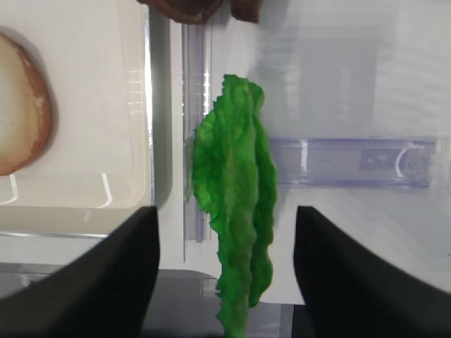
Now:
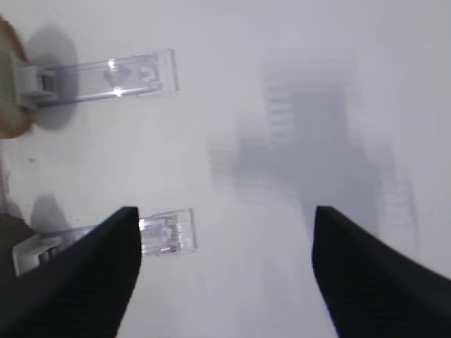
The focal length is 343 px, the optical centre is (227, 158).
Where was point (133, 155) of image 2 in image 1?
out of view
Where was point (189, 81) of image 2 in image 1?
out of view
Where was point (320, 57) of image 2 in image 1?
out of view
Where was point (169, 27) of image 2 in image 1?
out of view
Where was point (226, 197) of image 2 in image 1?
out of view
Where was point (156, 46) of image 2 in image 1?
out of view
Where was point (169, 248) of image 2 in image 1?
out of view
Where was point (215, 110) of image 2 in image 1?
out of view
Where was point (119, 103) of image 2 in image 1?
out of view
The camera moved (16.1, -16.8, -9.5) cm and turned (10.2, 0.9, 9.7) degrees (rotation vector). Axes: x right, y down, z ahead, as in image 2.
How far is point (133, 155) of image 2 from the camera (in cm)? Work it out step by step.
In image 1: out of view, so can't triangulate
Estimated depth ≈ 31.4 cm
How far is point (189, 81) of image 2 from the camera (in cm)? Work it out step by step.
In image 1: out of view, so can't triangulate
Estimated depth ≈ 30.9 cm
